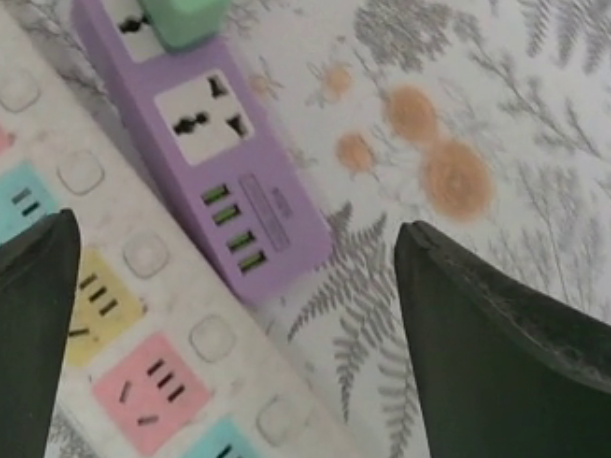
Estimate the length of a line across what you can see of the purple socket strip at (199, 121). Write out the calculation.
Real span ≈ 5.3 cm
Edges: (143, 153), (251, 93)
Span in the image = √((251 - 143)² + (153 - 93)²) = 124 px
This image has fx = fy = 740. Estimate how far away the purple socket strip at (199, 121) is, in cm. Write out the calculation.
Distance from the camera = focal length · real span / span in the image = 740 · 5.3 / 124 = 31.6 cm
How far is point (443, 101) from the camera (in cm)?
38.6
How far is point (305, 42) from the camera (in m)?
0.37
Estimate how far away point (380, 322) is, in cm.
34.3
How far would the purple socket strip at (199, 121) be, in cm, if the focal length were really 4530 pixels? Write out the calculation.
Distance from the camera = focal length · real span / span in the image = 4530 · 5.3 / 124 = 193.6 cm
